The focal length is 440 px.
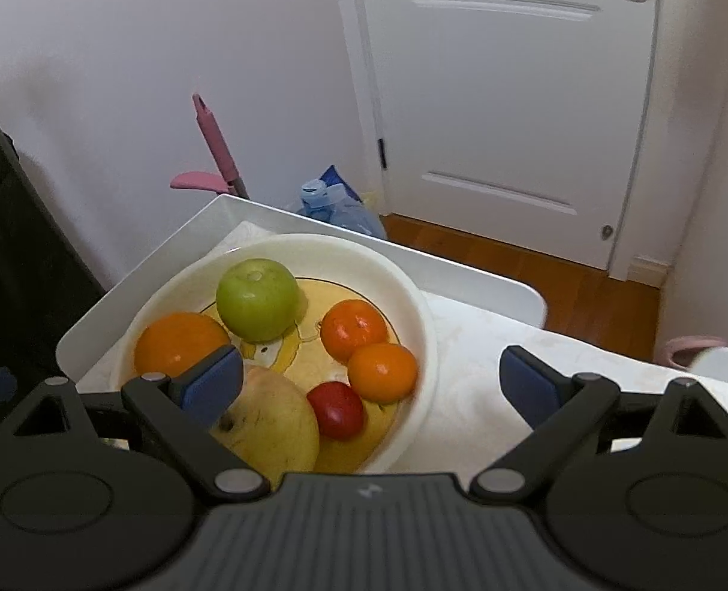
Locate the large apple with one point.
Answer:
[277, 431]

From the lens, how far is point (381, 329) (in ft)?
0.850

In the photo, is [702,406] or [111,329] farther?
[111,329]

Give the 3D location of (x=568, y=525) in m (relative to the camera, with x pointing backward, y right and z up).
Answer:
(-0.048, 0.026, -0.031)

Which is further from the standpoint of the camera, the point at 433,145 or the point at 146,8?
the point at 433,145

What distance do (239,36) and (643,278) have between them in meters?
1.277

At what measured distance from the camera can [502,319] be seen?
27.7 cm

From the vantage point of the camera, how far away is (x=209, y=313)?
1.027ft

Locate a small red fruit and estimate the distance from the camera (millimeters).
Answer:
[336, 410], 227 millimeters

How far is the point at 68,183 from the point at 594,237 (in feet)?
4.263

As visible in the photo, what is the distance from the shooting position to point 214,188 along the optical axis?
531mm

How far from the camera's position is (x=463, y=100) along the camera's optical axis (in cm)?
109.3

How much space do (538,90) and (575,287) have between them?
0.588 metres

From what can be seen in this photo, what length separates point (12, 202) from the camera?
452 mm

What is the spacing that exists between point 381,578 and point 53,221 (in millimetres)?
577

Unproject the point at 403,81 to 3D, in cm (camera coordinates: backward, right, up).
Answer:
(-114.2, 11.2, 59.2)

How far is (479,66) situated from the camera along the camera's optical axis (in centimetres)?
99.5

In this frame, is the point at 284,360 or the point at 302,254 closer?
the point at 284,360

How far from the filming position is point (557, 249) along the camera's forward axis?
1282mm
